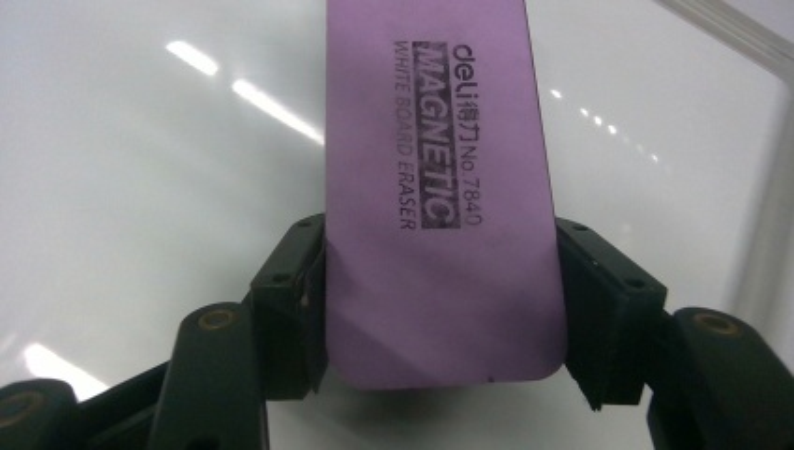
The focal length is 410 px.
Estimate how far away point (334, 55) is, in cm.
8.6
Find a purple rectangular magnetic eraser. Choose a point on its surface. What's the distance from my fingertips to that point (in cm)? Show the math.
Where the fingertips would meet: at (428, 256), depth ≈ 11.2 cm
Purple rectangular magnetic eraser: at (448, 308), depth ≈ 7.5 cm
Ahead = object depth - fingertip depth = 7.5 - 11.2 = -3.7 cm
Right of the fingertips ≈ 0.1 cm
Down from the fingertips ≈ 0.7 cm
Straight-line distance = √(ahead² + right² + down²) = √((-3.7)² + 0.1² + 0.7²) = 3.8 cm
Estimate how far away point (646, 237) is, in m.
0.133
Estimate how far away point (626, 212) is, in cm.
13.3
